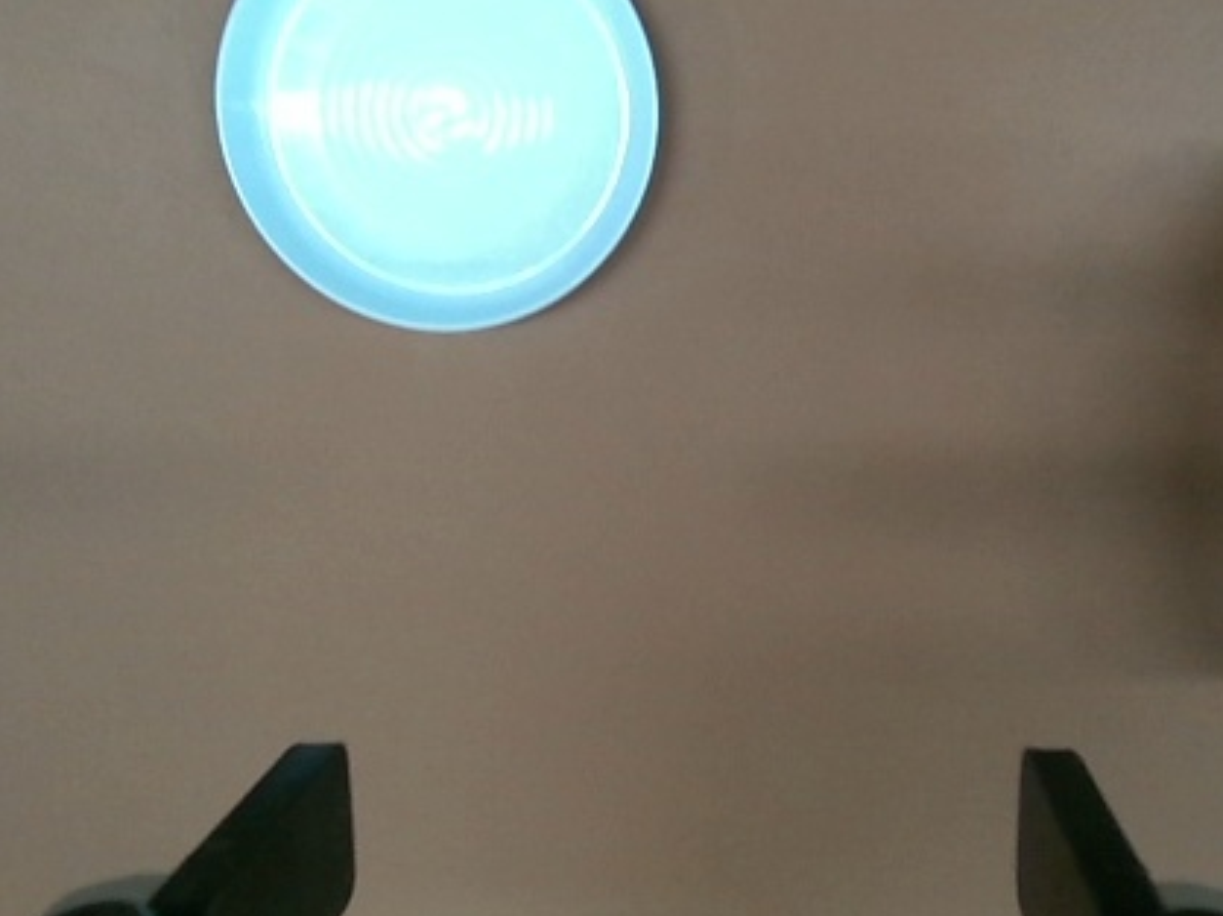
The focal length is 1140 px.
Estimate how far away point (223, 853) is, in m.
0.121
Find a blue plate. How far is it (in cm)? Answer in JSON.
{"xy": [437, 100], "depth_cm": 48.9}
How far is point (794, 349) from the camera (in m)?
0.519
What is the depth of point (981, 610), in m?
0.544
